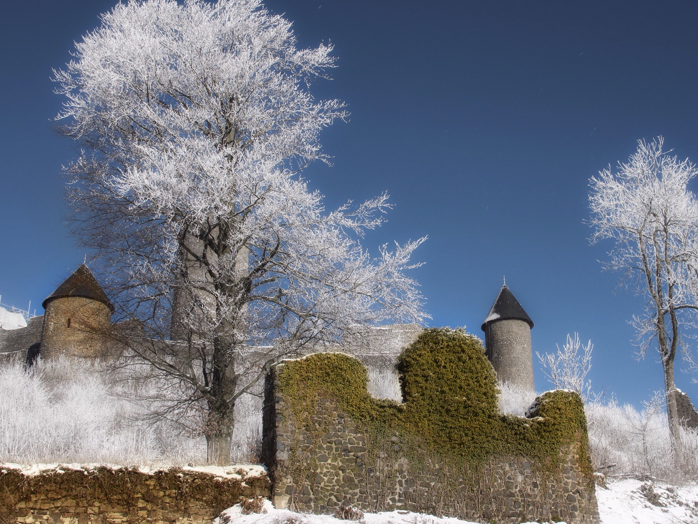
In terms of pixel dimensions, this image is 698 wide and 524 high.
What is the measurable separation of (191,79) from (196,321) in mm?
4891

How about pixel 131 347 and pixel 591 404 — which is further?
pixel 591 404

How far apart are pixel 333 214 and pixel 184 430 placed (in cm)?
559

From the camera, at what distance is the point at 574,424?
10.0 metres

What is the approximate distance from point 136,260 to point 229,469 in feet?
14.8

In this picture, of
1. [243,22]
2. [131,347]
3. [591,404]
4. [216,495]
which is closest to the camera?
[216,495]

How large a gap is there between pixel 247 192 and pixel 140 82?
10.9 feet

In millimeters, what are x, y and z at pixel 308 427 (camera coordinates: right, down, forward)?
(-584, 2360, 8993)

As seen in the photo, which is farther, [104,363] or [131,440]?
[104,363]

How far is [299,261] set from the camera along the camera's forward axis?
11653mm

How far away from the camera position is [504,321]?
2743cm

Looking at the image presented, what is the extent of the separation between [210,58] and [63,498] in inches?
316

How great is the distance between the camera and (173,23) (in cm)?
1291

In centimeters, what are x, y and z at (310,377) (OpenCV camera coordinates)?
(-57, 170, 922)

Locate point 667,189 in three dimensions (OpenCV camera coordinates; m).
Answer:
(8.44, -1.93, 16.42)

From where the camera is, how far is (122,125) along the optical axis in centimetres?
1228

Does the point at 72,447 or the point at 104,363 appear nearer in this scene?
the point at 72,447

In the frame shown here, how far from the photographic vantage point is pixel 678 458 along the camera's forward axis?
13.7 meters

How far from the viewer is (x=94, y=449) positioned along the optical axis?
10441 millimetres

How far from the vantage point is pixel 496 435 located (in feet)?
31.4

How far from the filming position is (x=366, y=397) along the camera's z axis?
9.38m

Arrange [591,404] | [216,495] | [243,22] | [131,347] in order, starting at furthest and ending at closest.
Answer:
1. [591,404]
2. [243,22]
3. [131,347]
4. [216,495]

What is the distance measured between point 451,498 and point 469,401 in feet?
4.82
